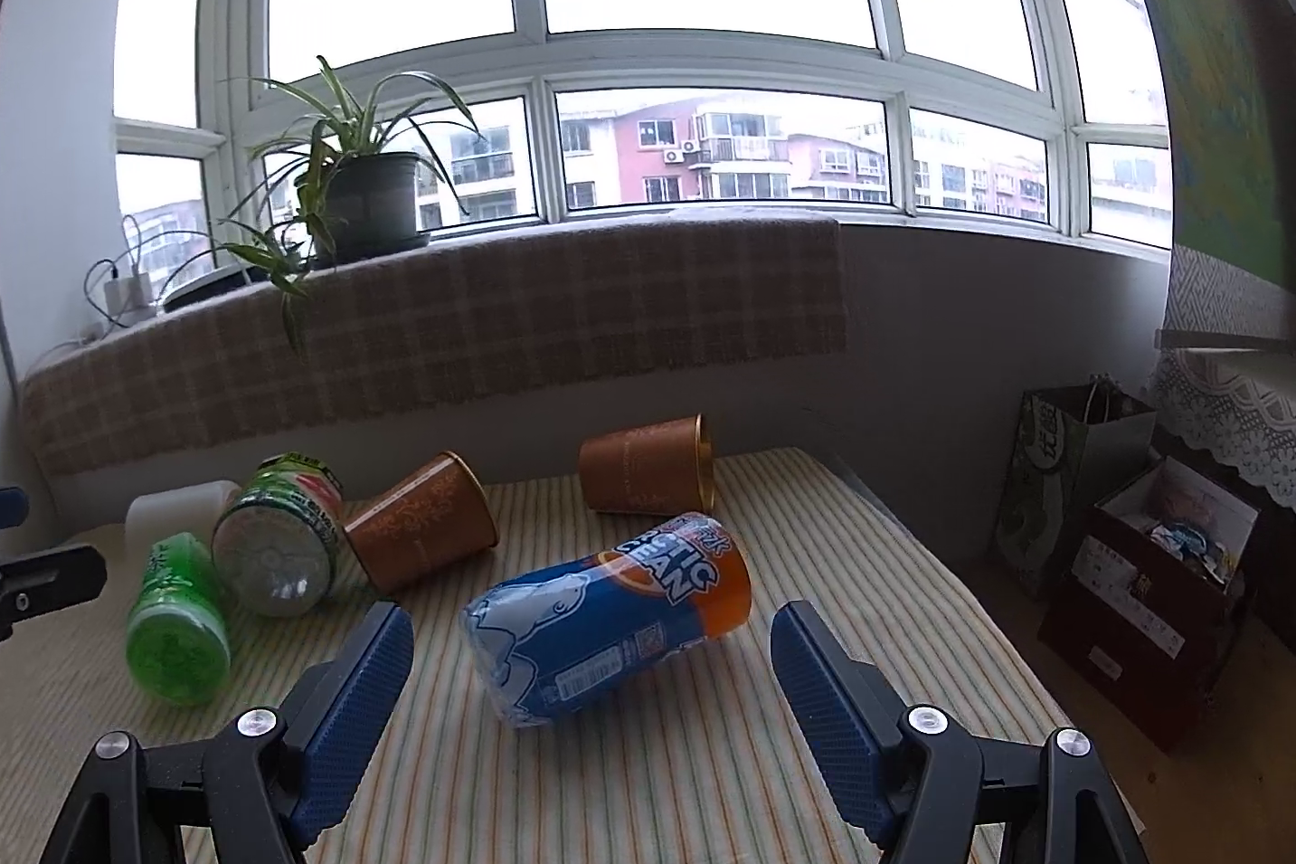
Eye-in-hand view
In image pixels, stepping by dx = x of the potted plant minus x of the blue cup moves you which way, right or left?
=> Left
Which way do you tap the potted plant, left or right in this view, to close the gap between it and the blue cup?
=> Right
If a scanner read this picture from top to bottom, which of the potted plant or the blue cup would get scanned last?
=> The blue cup
Ignoring the half of the frame that the part of the checked cloth at (x=441, y=338) is in, which half remains to look at, right or left?
=> Right
Would it be a mistake to say the potted plant is farther from the camera than the blue cup?
=> No
If the camera faces along -z, as in OpenGL, which would have the larger z coordinate, the potted plant or the blue cup?
=> The blue cup
